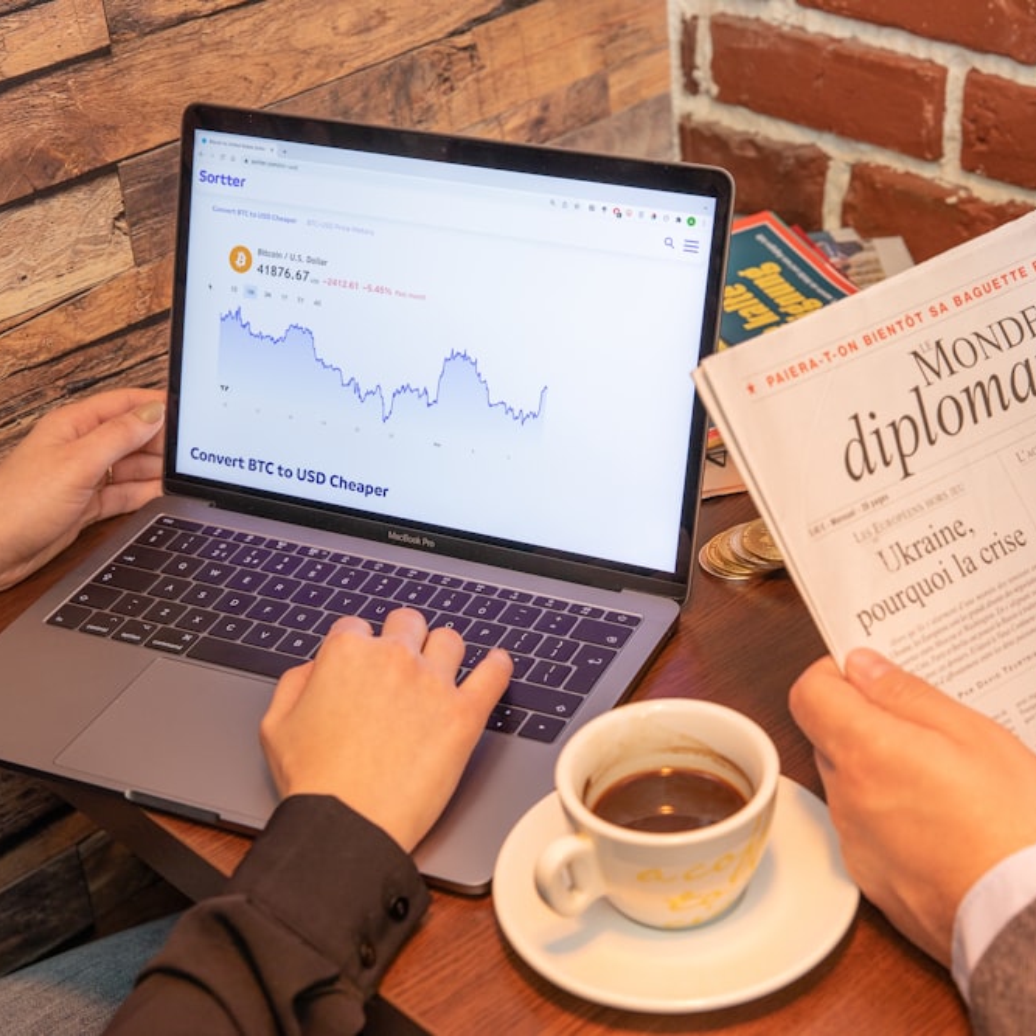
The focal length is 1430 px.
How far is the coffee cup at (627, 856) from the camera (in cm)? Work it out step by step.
Edges: (554, 776), (780, 776)
Actual span ≈ 10.5 cm
Apparent span = 780 - 554 = 226 px
Distance = focal length * actual span / apparent span = 1430 * 10.5 / 226 = 66.4 cm
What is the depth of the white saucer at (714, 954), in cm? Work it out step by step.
Edges: (495, 915), (858, 889)
Actual span ≈ 16.8 cm
Apparent span = sqrt((858 - 495)^2 + (915 - 889)^2) = 364 px
Distance = focal length * actual span / apparent span = 1430 * 16.8 / 364 = 66.0 cm
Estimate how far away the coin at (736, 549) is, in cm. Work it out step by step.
Edges: (700, 567), (775, 542)
Actual span ≈ 5.2 cm
Apparent span = sqrt((775 - 700)^2 + (567 - 542)^2) = 79 px
Distance = focal length * actual span / apparent span = 1430 * 5.2 / 79 = 94.1 cm
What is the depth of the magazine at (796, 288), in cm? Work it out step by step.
Edges: (723, 289), (858, 289)
Actual span ≈ 11.0 cm
Apparent span = 858 - 723 = 135 px
Distance = focal length * actual span / apparent span = 1430 * 11.0 / 135 = 116.5 cm
